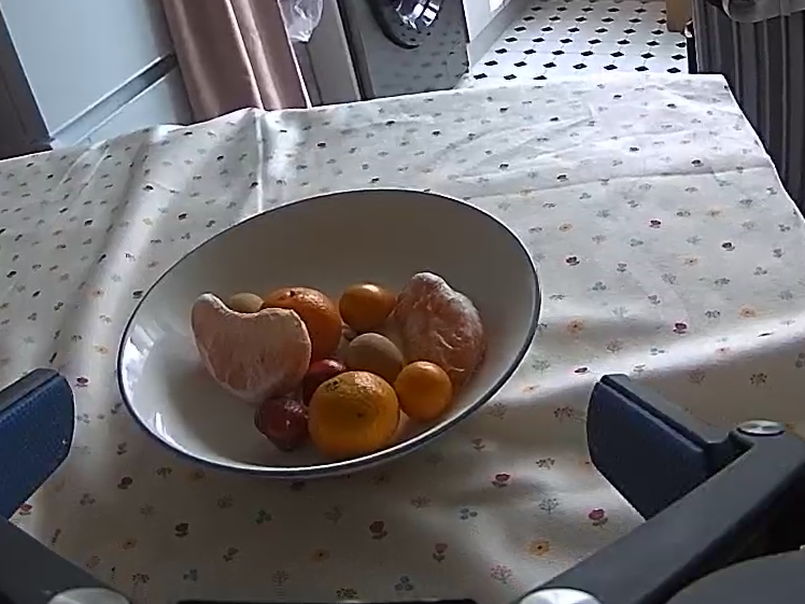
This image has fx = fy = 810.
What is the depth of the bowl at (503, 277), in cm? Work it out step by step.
Physical span ≈ 20.4 cm
Opposite edges: (119, 388), (538, 283)
Span in the image = sqrt((538 - 119)^2 + (388 - 283)^2) = 432 px
Distance from the camera = focal length * physical span / span in the image = 810 * 20.4 / 432 = 38.2 cm
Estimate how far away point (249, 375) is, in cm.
36.3
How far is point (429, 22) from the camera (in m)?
2.200
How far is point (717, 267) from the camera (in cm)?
39.0
